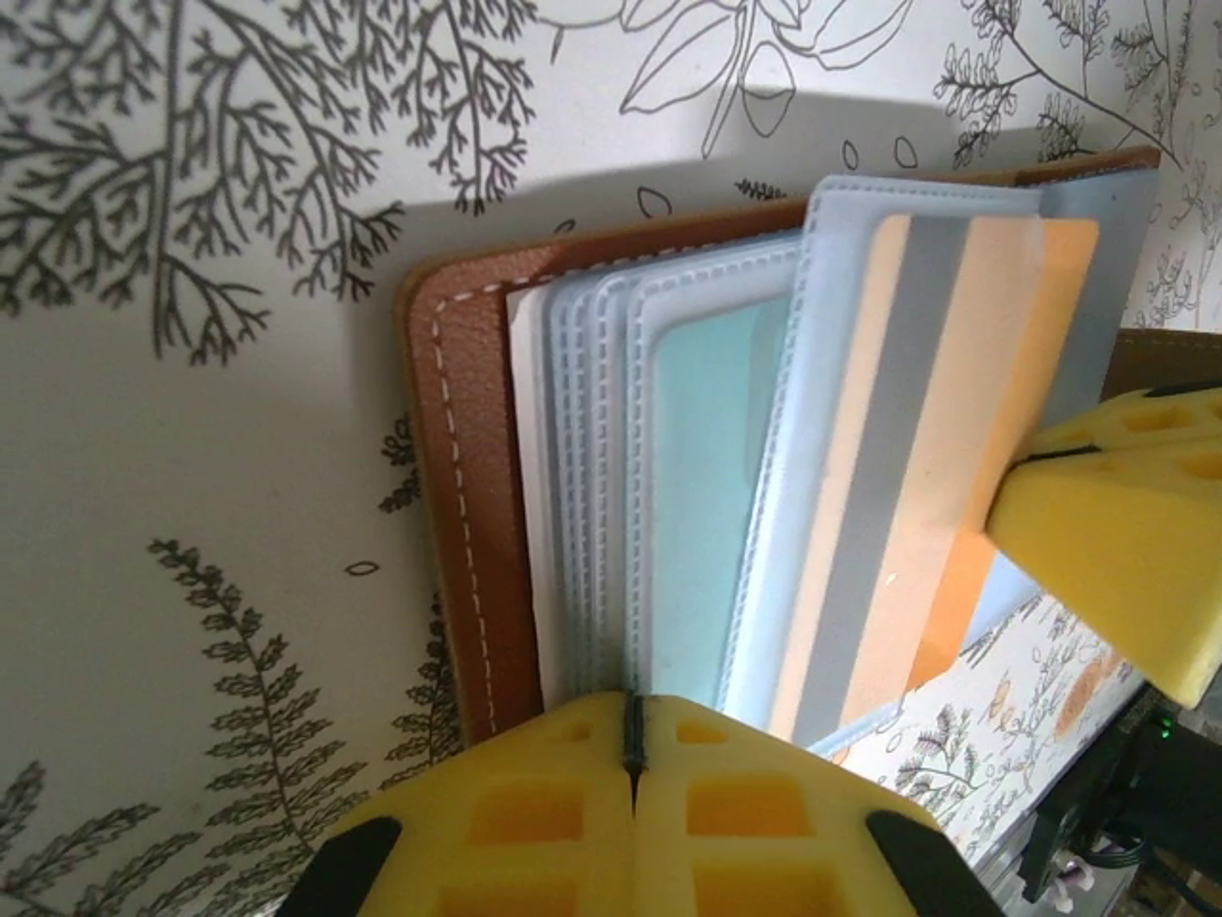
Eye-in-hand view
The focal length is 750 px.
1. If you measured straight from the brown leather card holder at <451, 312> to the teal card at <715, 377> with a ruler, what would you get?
28 millimeters or so.
